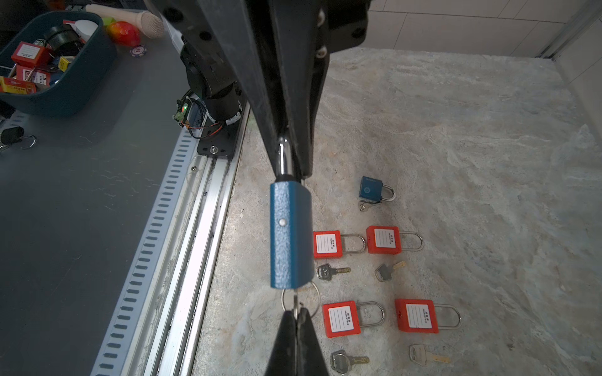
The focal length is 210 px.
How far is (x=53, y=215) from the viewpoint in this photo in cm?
36.9

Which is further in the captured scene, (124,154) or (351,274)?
(124,154)

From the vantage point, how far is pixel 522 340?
29.6 centimetres

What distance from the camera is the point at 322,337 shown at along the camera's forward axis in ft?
0.983

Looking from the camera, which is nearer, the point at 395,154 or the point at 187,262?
the point at 187,262

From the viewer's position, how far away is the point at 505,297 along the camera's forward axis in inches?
12.47

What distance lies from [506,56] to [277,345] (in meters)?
0.795

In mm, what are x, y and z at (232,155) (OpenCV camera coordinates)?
(-112, -86, 411)

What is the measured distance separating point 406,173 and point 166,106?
515mm

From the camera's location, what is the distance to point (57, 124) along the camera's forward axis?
44.6 cm

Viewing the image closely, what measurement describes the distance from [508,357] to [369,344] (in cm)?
19.0

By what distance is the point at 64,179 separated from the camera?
1.300ft

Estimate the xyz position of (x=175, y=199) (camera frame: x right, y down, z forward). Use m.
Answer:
(-0.205, -0.006, 0.379)

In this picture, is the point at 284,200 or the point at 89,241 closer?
the point at 284,200

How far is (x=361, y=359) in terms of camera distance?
11.37 inches

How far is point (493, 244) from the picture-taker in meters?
0.347

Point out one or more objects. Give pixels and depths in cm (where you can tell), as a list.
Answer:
- key (295, 301)
- blue padlock (288, 234): 8.3 cm

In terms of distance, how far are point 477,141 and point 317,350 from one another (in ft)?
1.759
